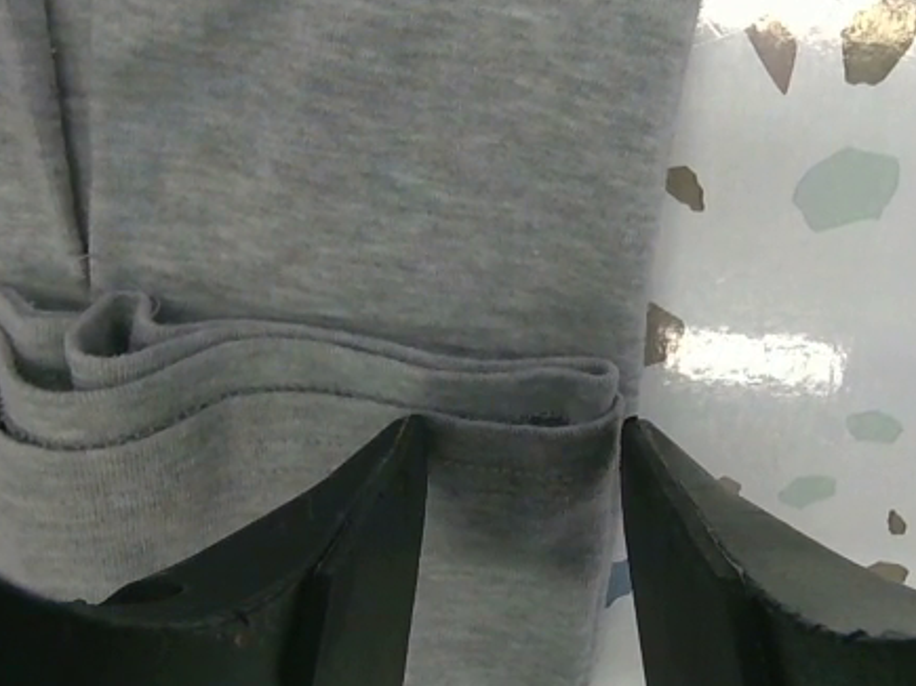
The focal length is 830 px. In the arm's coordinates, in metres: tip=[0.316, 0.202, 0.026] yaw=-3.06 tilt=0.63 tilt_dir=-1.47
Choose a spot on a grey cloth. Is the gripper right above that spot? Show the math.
Grey cloth: at (251, 137)
Where the gripper would land: (520, 440)
Offset right in the image ~ -0.047 m
Offset up in the image ~ 0.053 m
Image right, in the arm's axes = (cos(yaw), sin(yaw)) = (cos(-3.06), sin(-3.06)) = (-0.997, -0.082)
Image up, in the arm's axes = (-sin(yaw), cos(yaw)) = (0.082, -0.997)
Move = offset right * image right + offset up * image up = -0.047 * (-0.997, -0.082) + 0.053 * (0.082, -0.997) = (0.051, -0.049) m
Goal = tip + move = (0.316, 0.202) + (0.051, -0.049) = (0.367, 0.153) m
Length of the move = sqrt(0.051**2 + (-0.049)**2) = 0.071 m
Lined up (within 0.02 m)? 0.071 >= 0.02, so no
